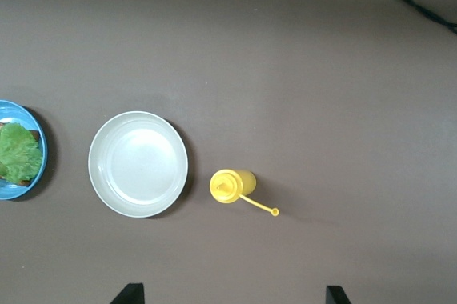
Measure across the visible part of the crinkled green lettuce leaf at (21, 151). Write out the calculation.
Real size ≈ 10.6 cm
Edge pixels: (21, 126), (21, 180)
Size in the image = 180 − 126 = 54 px
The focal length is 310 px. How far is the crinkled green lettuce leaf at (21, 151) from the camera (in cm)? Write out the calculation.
Depth = focal length × real size / size in the image = 310 × 10.6 / 54 = 60.9 cm
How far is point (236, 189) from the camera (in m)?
0.431
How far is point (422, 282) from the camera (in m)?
0.538
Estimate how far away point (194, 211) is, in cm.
58.9
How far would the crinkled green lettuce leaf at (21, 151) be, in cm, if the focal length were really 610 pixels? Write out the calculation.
Depth = focal length × real size / size in the image = 610 × 10.6 / 54 = 119.7 cm
